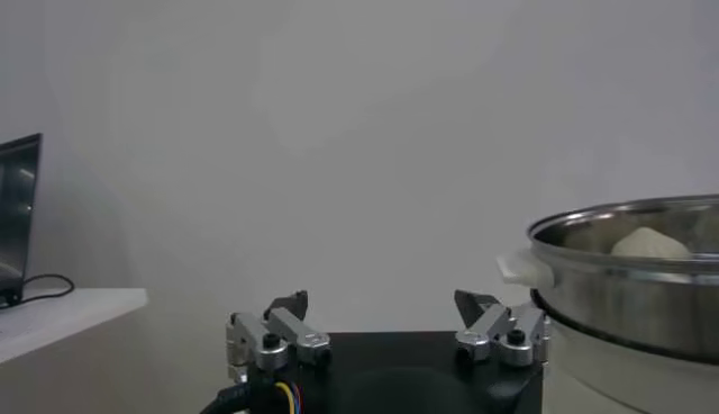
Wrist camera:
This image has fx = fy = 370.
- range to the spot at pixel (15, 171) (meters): 0.601
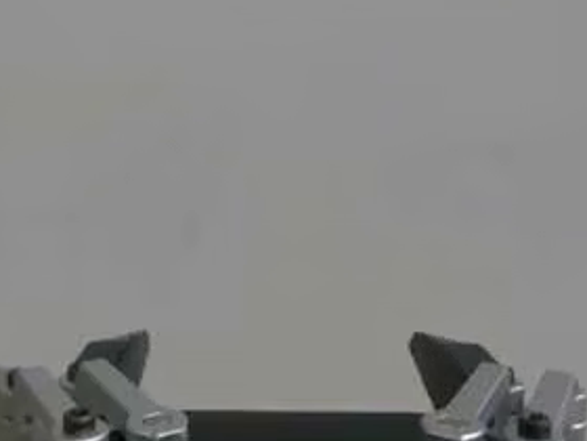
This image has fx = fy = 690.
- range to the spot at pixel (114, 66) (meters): 0.707
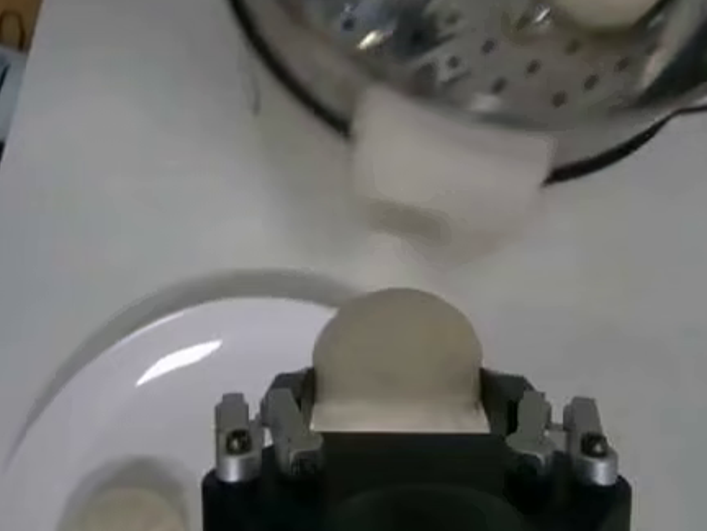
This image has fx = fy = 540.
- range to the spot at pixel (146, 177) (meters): 0.408
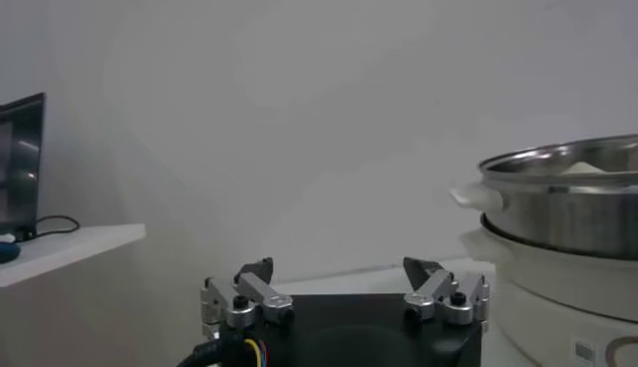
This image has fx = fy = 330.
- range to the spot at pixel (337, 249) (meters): 0.722
